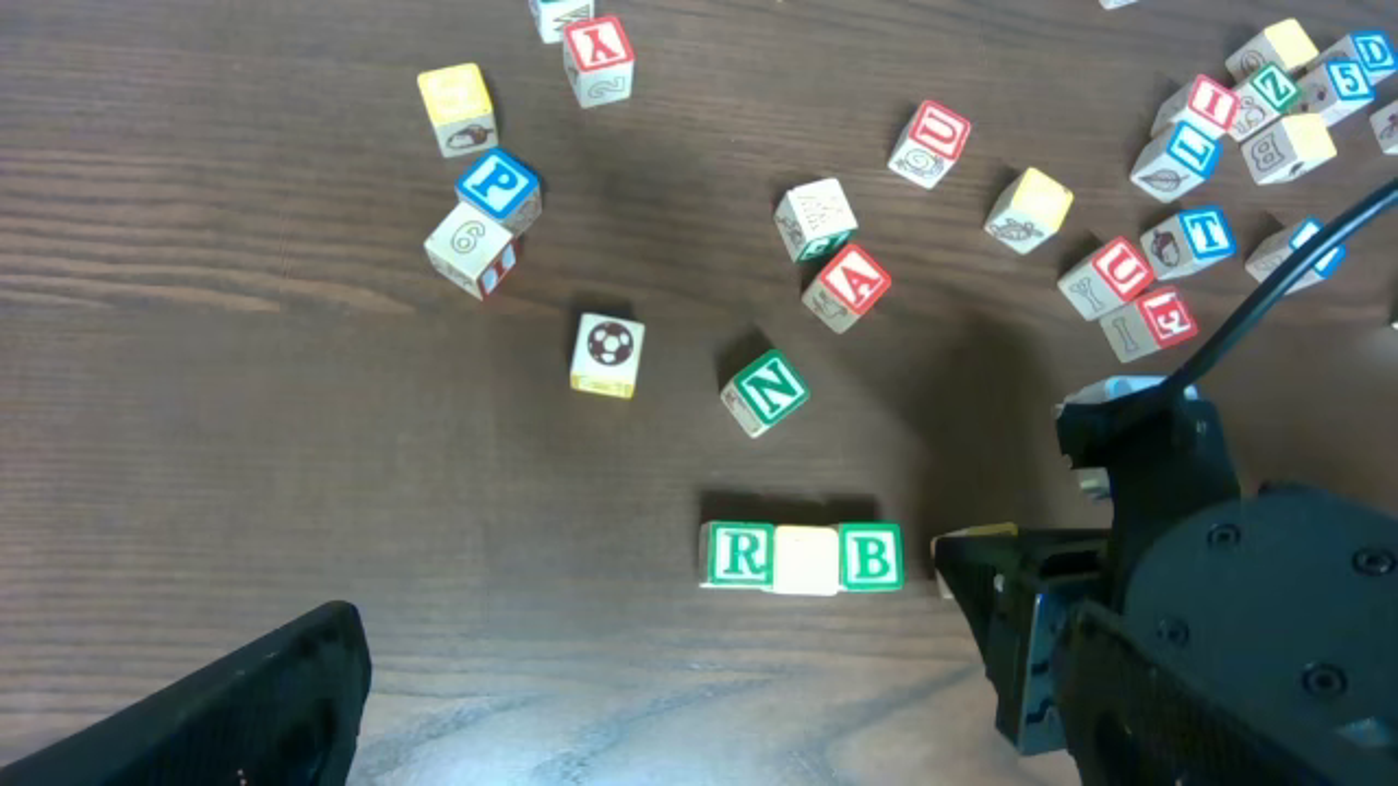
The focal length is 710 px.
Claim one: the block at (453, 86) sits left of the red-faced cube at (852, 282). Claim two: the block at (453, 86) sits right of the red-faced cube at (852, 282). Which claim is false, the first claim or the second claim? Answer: the second claim
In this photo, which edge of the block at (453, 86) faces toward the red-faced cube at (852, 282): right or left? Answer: right
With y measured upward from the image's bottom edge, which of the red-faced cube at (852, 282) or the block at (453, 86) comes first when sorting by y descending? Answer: the block
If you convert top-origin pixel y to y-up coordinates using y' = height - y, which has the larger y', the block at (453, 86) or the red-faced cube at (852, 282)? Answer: the block
